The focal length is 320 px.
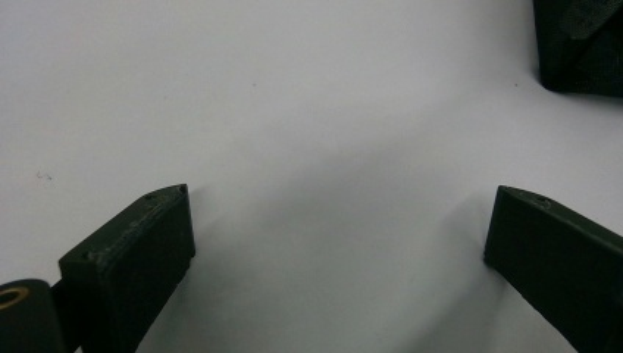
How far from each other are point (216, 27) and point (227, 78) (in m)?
0.034

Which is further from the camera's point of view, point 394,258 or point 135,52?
point 135,52

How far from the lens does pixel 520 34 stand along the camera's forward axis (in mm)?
146

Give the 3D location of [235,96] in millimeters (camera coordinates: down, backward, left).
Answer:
(-33, -132, 32)

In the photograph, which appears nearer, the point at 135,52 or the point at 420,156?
the point at 420,156

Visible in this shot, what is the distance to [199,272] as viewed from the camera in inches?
4.01

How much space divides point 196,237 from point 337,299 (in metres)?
0.051

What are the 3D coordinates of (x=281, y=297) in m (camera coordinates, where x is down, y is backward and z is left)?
(0.037, -0.098, 0.009)

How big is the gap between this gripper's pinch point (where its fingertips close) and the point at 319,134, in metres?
0.027

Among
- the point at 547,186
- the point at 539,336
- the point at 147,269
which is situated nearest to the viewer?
the point at 147,269

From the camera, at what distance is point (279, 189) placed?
11.4cm

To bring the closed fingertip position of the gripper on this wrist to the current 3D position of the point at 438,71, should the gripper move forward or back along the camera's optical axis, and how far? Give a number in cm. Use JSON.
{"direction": "forward", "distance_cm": 2.3}

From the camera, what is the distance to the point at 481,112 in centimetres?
12.7

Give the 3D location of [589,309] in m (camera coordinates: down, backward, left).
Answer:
(0.025, -0.060, -0.053)

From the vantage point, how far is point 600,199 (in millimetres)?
109

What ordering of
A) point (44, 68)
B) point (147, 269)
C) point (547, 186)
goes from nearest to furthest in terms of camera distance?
point (147, 269), point (547, 186), point (44, 68)

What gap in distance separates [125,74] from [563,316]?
0.557 feet

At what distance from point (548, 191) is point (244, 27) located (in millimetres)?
144

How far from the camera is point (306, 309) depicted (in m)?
0.096

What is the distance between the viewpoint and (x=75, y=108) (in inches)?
5.17

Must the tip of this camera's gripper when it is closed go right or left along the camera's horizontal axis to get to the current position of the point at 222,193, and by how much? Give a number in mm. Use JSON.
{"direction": "left", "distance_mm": 41}

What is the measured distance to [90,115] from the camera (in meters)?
0.130

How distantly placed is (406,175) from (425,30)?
78 mm

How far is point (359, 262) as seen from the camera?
102 mm

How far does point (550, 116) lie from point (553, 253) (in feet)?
0.272

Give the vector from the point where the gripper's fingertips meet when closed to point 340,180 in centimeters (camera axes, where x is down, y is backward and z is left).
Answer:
(-0.6, -0.1, -0.1)

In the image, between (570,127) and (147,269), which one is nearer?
(147,269)
